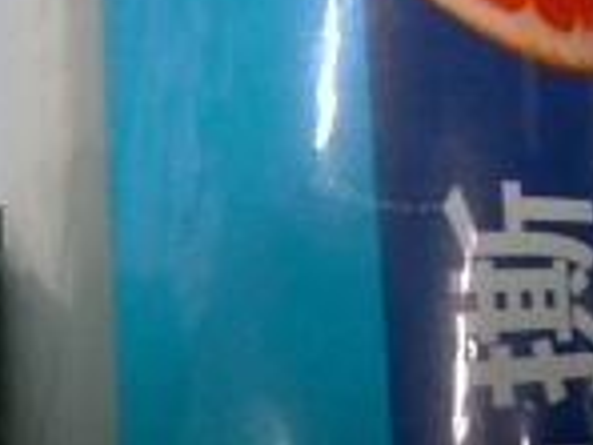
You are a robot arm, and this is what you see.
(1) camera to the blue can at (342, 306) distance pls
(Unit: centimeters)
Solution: It's 6.8 centimetres away.
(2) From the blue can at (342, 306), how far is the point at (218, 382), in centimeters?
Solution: About 1.1 centimetres, straight-line.
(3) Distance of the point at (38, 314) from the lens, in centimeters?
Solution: Estimated at 7.9 centimetres.
